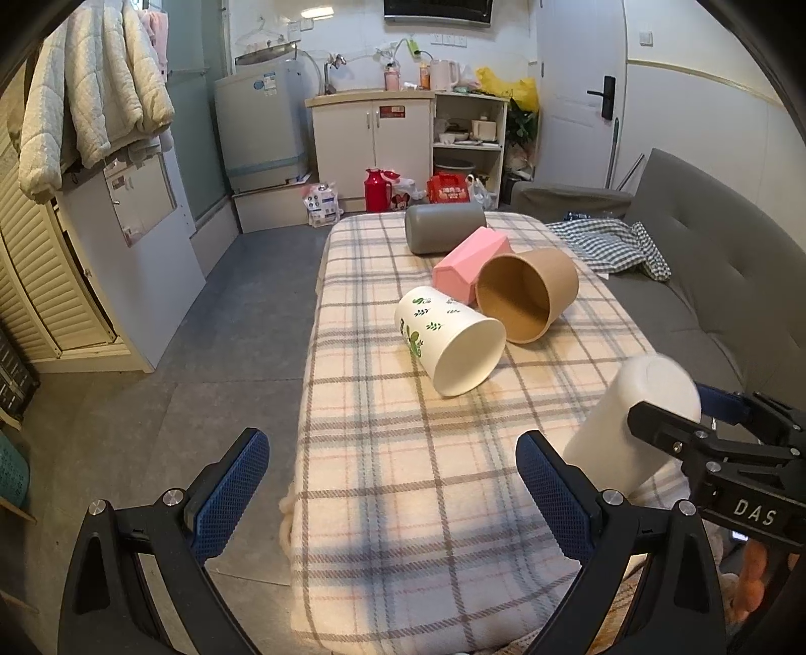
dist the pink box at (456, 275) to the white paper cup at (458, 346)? about 111mm
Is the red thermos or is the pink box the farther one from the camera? the red thermos
